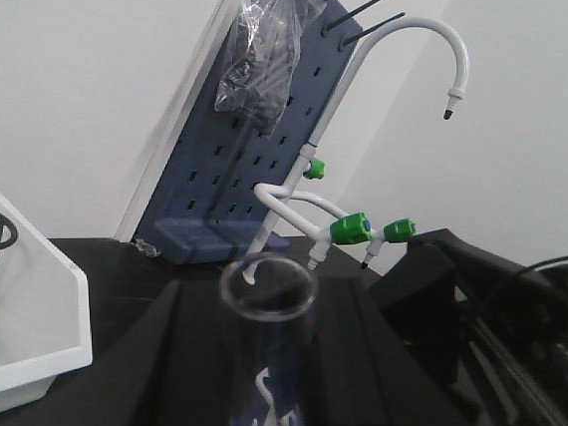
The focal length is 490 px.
### I'd like the distance from the camera to point (239, 84). Answer in cm. A rough figure will do. Digits only.
72

### Give me the depth of point (492, 190). Answer in cm. A rough figure will do. Digits only.
127

### the depth at point (476, 401)? Answer in cm. A rough figure will do. Digits only.
22

